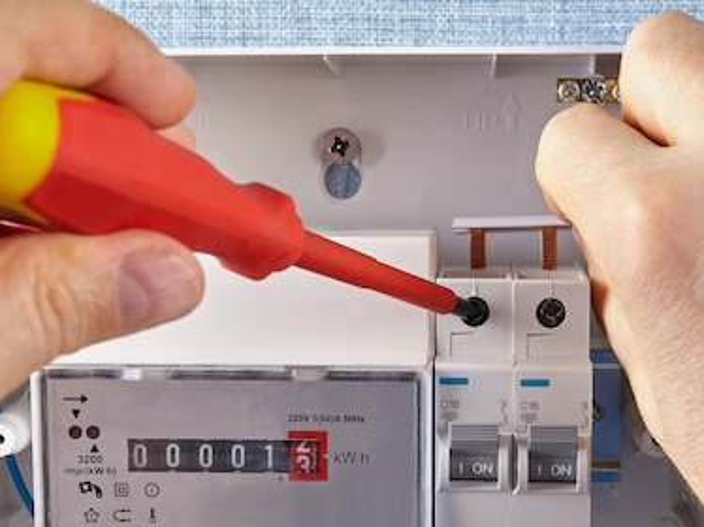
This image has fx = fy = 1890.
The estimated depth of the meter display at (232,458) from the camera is 46.9 cm.
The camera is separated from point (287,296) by 47.2 cm.
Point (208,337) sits 47.2 cm from the camera.
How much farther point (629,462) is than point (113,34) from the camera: 19.0 cm.
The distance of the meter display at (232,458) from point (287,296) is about 4.3 cm.
